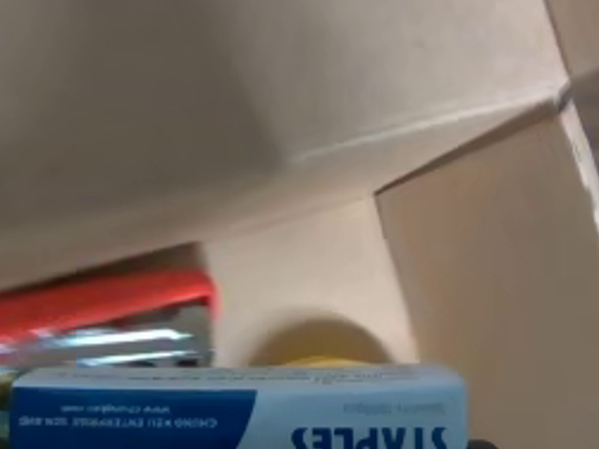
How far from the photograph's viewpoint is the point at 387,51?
147 mm

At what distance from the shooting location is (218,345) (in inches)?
8.97

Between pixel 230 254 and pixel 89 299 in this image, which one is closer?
pixel 89 299

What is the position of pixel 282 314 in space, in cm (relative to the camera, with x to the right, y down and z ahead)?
(-0.6, 2.7, 23.5)

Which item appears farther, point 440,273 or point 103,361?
point 440,273

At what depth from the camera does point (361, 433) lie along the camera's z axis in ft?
0.272

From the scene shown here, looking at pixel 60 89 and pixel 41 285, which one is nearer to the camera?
pixel 60 89

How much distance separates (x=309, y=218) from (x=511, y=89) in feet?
0.324

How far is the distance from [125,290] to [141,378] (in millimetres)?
120

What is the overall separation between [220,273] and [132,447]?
14.9 centimetres

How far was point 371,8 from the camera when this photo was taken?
5.80 inches

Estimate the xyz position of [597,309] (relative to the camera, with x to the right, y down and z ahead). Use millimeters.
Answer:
(59, 17, 159)

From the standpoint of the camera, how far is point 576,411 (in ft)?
0.567

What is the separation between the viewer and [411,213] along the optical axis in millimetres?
224

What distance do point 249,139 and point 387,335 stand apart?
0.122 m

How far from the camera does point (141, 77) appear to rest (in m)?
0.134

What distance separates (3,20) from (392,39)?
0.232ft

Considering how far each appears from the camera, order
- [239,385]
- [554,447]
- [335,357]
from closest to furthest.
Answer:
[239,385] → [554,447] → [335,357]

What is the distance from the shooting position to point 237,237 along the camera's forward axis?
0.763ft

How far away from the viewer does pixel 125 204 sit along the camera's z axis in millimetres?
132

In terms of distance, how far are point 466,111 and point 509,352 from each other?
6.9 centimetres

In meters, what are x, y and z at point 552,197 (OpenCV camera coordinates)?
(0.051, -0.006, 0.163)

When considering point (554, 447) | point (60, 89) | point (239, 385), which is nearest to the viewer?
point (239, 385)
